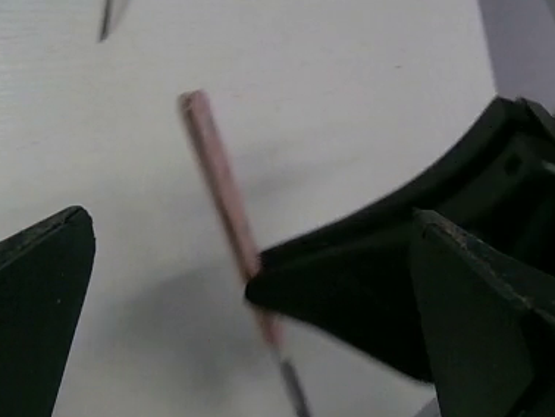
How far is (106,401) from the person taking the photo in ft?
1.048

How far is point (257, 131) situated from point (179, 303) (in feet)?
0.424

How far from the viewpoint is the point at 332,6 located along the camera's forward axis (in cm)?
46.6

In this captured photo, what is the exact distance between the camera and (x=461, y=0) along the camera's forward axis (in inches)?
24.53

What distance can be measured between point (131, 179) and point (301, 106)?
0.515 feet

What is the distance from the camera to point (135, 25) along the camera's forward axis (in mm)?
336

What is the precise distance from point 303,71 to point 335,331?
0.260 metres

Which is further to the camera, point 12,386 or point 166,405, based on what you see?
point 166,405

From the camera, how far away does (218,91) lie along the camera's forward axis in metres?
0.379

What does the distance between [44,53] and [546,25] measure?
585mm

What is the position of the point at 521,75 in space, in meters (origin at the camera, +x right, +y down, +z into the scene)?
(0.300, -0.163, 0.696)

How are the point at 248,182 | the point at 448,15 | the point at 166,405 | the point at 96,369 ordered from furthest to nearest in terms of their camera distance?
the point at 448,15, the point at 248,182, the point at 166,405, the point at 96,369

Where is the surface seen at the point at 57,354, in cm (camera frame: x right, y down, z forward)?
(-4.8, 3.2, 12.8)

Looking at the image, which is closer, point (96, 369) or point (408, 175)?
point (96, 369)

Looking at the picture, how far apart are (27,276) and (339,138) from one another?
374 mm

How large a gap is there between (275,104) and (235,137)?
0.047m

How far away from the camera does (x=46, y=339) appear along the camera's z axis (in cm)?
12.1

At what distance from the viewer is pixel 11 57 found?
286 mm

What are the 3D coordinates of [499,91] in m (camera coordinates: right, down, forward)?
(0.281, -0.148, 0.719)

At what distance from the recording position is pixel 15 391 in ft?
0.355

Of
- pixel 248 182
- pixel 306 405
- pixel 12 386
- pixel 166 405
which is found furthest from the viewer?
pixel 306 405

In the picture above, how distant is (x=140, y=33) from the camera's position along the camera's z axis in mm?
339

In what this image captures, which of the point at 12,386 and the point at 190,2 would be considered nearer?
the point at 12,386
